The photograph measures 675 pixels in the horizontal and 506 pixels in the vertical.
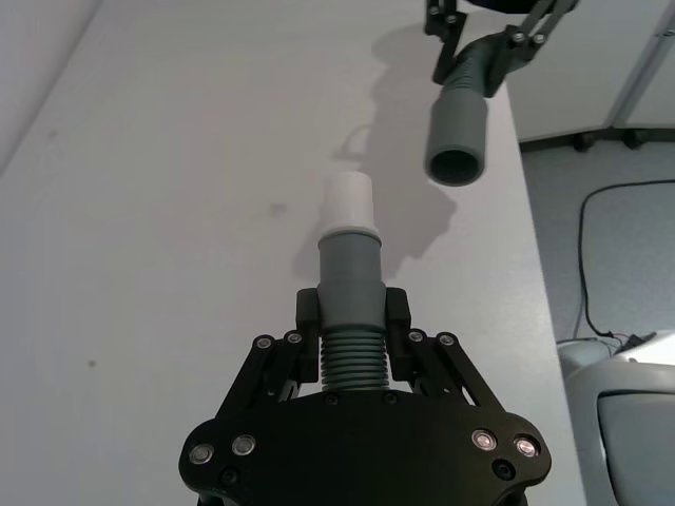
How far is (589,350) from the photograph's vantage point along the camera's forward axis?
0.815m

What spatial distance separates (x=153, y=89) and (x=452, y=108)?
34.1 centimetres

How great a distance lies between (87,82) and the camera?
44.5cm

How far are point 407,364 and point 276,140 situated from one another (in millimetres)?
263

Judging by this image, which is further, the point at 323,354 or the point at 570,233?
the point at 570,233

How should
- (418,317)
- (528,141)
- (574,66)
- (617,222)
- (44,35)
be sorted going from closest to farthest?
(418,317) < (44,35) < (574,66) < (617,222) < (528,141)

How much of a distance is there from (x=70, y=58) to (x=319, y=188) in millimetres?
369

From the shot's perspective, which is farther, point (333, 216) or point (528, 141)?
point (528, 141)

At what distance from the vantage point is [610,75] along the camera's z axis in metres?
1.100

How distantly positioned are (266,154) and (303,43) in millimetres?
141

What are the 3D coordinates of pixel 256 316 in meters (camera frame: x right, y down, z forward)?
(-0.056, 0.044, 0.294)

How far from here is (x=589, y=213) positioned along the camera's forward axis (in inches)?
49.06

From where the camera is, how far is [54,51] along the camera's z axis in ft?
1.542

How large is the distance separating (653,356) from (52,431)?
2.822 ft

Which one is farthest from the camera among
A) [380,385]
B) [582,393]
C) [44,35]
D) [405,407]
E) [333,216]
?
[582,393]

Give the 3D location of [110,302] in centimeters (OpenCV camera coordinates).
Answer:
(-17.3, 3.7, 31.6)

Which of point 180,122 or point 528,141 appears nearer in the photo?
point 180,122

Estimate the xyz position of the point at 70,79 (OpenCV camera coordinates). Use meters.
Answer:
(-0.295, -0.193, 0.455)

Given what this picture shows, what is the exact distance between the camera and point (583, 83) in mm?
1120

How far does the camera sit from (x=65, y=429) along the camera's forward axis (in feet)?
0.883

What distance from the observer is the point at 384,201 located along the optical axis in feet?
1.055

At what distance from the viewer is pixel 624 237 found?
1.198 m

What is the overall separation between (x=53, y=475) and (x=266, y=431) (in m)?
0.236
